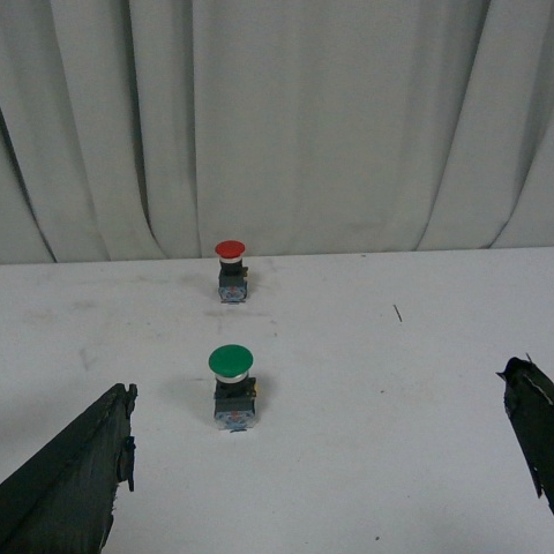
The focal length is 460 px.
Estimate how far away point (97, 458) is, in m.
0.083
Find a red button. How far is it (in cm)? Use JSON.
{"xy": [231, 248], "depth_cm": 57.6}
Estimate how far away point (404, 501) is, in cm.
35.7
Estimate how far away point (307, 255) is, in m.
0.706
